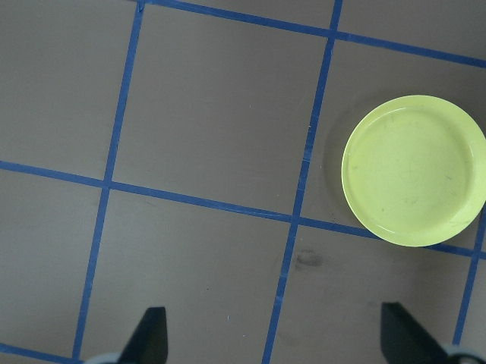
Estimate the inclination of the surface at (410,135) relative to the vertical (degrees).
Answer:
Approximately 89 deg
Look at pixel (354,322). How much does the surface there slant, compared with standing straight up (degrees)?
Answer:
Approximately 90 deg
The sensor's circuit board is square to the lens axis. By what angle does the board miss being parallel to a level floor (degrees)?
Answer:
Approximately 3 deg
